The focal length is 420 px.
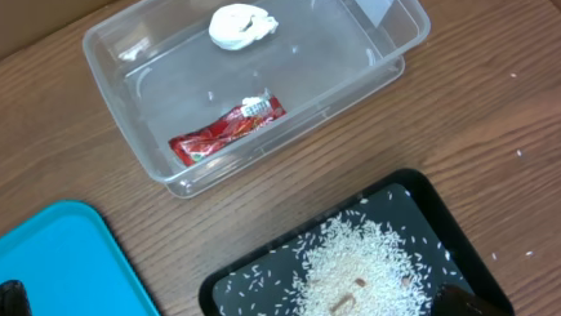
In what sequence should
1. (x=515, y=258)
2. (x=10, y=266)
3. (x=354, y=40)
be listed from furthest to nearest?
1. (x=354, y=40)
2. (x=515, y=258)
3. (x=10, y=266)

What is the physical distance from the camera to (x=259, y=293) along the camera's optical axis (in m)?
0.461

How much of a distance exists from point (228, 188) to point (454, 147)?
268mm

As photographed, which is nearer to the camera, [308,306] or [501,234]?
[308,306]

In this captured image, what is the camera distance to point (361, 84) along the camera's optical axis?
1.671 ft

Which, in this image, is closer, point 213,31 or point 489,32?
point 213,31

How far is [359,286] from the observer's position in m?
0.469

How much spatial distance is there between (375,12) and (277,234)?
0.920 feet

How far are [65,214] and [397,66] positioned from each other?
43.7 centimetres

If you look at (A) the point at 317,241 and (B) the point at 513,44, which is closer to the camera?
(A) the point at 317,241

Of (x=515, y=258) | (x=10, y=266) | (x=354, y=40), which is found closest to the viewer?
(x=10, y=266)

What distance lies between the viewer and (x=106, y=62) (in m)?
0.438

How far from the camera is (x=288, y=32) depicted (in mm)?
533

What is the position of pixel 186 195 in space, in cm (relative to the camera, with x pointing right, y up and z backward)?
(-11.1, -4.4, -48.0)

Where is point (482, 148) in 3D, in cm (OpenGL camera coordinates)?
(23.2, 1.1, -51.7)

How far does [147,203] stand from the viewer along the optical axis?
0.478m

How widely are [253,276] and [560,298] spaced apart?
0.326m

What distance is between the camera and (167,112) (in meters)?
0.500

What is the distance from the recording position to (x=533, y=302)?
0.481m

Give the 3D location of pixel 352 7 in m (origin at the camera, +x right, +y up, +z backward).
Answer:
(0.088, 0.189, -0.534)

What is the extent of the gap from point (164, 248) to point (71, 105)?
217 millimetres

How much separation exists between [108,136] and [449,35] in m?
0.443

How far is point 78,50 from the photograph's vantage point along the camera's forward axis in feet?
1.692
